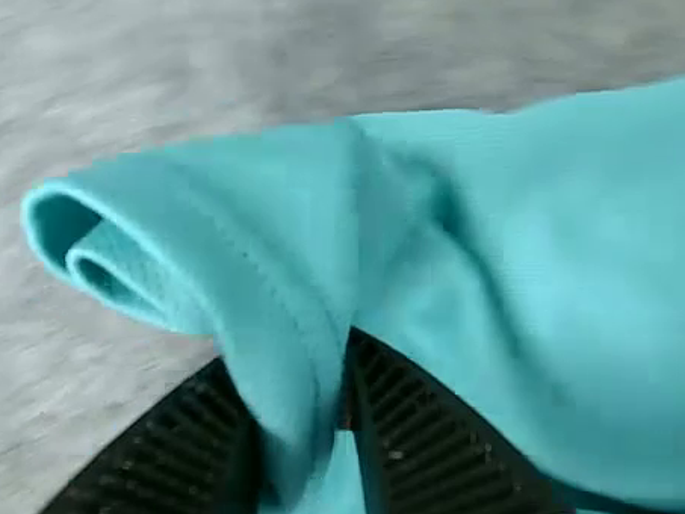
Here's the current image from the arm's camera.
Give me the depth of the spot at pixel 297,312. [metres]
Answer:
0.121 metres or so.
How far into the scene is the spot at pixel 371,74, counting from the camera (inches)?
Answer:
I'd estimate 6.4 inches.
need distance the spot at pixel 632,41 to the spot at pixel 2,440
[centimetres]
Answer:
About 19.1 centimetres.
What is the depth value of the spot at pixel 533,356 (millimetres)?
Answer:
144 millimetres or so.
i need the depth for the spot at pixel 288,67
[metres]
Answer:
It's about 0.164 metres away.
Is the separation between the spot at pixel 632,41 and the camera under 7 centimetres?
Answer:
nope
